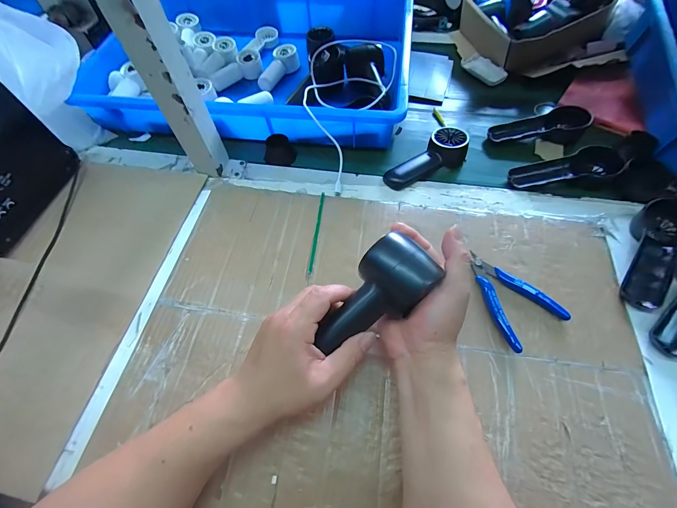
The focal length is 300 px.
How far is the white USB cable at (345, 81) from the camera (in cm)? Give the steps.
Edges: (396, 53), (334, 187)
Real size ~ 24.4 cm
Size in the image = sqrt((396 - 334)**2 + (187 - 53)**2) = 148 px
Distance = focal length * real size / size in the image = 300 * 24.4 / 148 = 49.5 cm
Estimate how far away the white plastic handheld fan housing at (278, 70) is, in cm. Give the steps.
Edges: (257, 82), (297, 50)
Real size ~ 9.8 cm
Size in the image = sqrt((297 - 257)**2 + (82 - 50)**2) = 51 px
Distance = focal length * real size / size in the image = 300 * 9.8 / 51 = 57.6 cm
